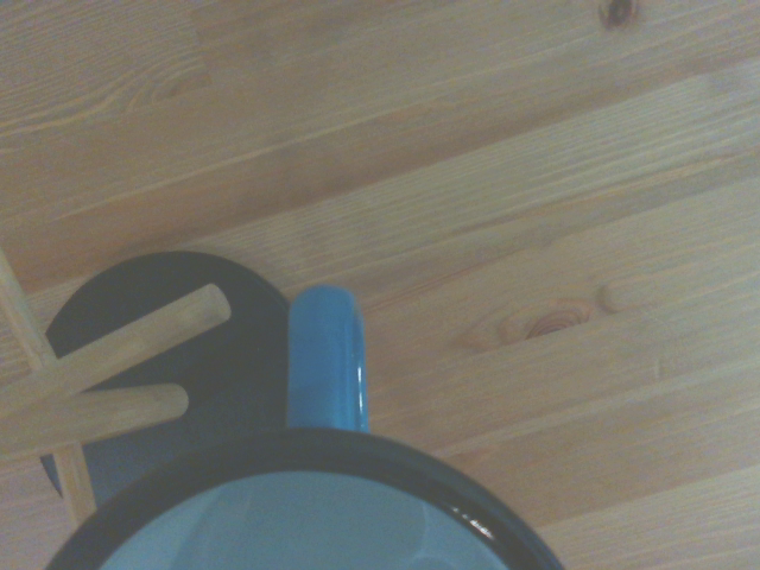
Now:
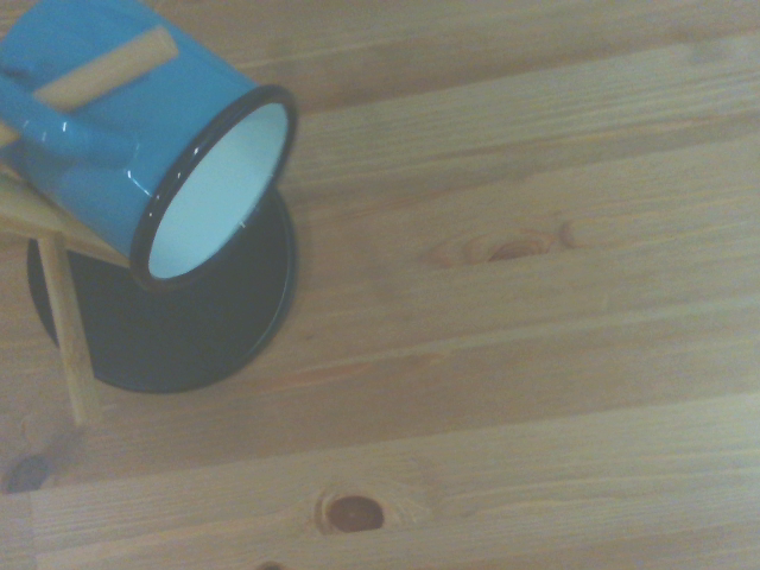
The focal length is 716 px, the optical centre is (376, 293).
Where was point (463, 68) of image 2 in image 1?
[467, 131]
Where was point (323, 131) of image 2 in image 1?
[324, 219]
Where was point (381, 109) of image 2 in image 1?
[384, 188]
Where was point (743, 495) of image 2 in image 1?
out of view
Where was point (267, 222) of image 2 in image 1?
[280, 331]
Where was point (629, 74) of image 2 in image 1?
[647, 116]
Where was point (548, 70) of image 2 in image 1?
[558, 123]
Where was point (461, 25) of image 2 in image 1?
[457, 85]
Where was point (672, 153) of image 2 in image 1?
[705, 197]
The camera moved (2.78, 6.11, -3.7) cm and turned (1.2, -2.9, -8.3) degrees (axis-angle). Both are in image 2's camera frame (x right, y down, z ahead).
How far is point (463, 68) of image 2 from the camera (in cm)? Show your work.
Match in image 1: (467, 131)
Lens distortion: small
Corrected for the turn = (467, 131) rotated by (-1.2, 2.9, 8.3) degrees = (525, 163)
Parallax in y = 163 - 68 = 95 px
Pixels from centre = 163 - 293 = -130 px
Depth = (focal length * move down - pixels from centre * move ahead) / parallax = (716 * 6.11 - (-130) * (-3.7)) / 95 = (4374.76 - 481) / 95 = 3893.76 / 95 = 41.0 cm
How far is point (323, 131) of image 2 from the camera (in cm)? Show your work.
Match in image 1: (324, 219)
Lens distortion: small
Corrected for the turn = (324, 219) rotated by (-1.2, 2.9, 8.3) degrees = (370, 230)
Parallax in y = 230 - 131 = 99 px
Pixels from centre = 230 - 293 = -63 px
Depth = (focal length * move down - pixels from centre * move ahead) / parallax = (716 * 6.11 - (-63) * (-3.7)) / 99 = (4374.76 - 233.1) / 99 = 4141.66 / 99 = 41.8 cm
